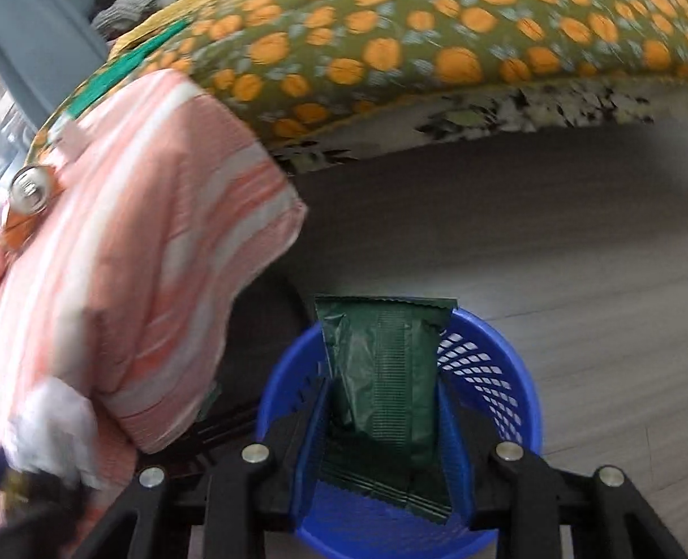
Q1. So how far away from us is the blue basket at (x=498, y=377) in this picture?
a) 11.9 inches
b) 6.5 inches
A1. a

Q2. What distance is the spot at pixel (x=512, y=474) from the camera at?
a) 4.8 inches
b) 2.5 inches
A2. b

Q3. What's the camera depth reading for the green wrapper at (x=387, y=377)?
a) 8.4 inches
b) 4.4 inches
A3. b

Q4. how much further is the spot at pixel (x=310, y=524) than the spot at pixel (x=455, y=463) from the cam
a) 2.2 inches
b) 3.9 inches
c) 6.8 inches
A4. c

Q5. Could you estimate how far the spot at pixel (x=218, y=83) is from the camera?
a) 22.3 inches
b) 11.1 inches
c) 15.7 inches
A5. c

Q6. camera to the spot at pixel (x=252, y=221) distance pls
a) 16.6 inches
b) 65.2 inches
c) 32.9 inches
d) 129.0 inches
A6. a

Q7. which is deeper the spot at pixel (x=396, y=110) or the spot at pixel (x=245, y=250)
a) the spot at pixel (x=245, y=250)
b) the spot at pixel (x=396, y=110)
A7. b

